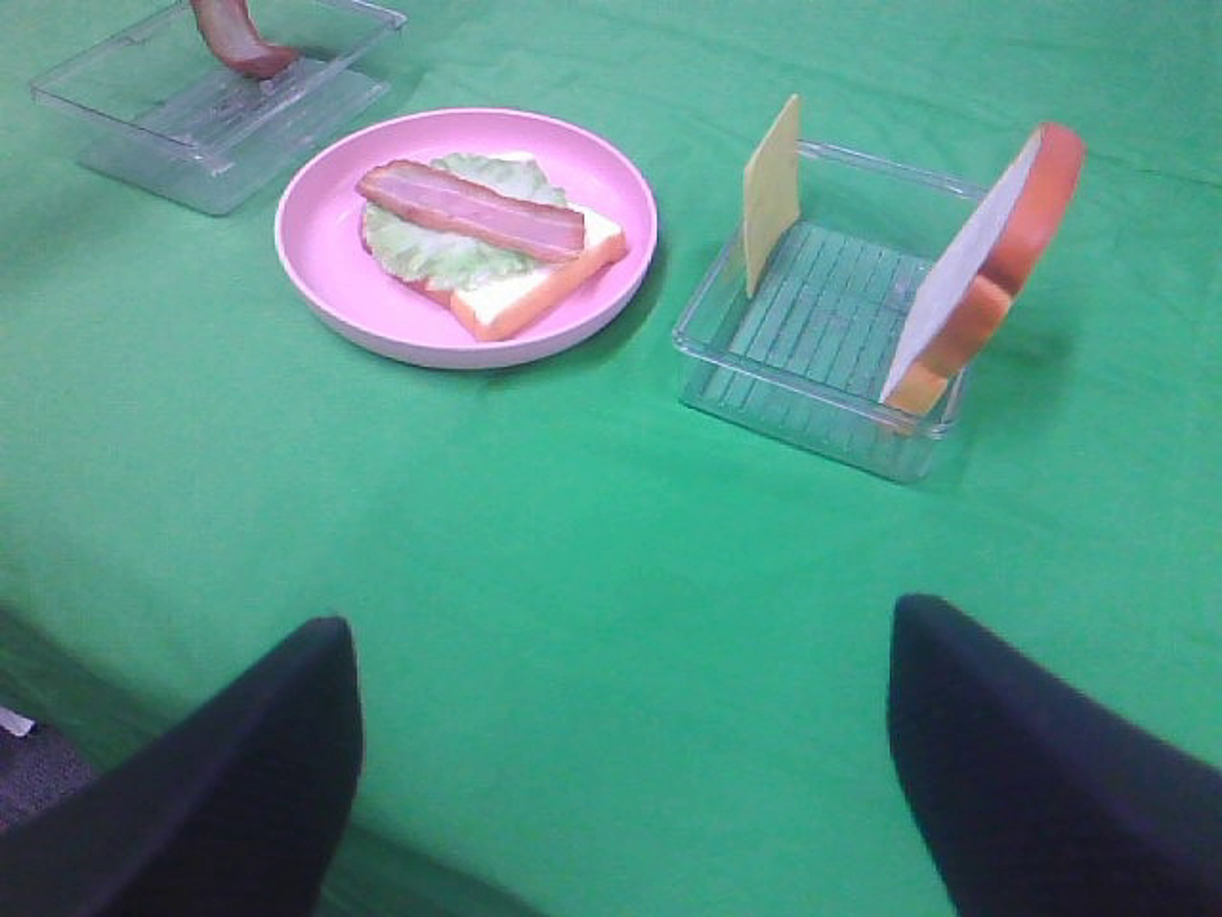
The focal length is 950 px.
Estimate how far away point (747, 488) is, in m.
0.445
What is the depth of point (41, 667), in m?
0.413
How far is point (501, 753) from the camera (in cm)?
35.8
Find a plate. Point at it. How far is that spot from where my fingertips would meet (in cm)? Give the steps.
Where the fingertips would meet: at (613, 671), depth ≈ 12.0 cm
Plate: at (340, 281), depth ≈ 51.3 cm
Ahead = object depth - fingertip depth = 51.3 - 12.0 = 39.3 cm
Right of the fingertips ≈ -14.6 cm
Down from the fingertips ≈ -10.7 cm
Distance = √(ahead² + right² + down²) = √(39.3² + (-14.6)² + (-10.7)²) = 43.3 cm
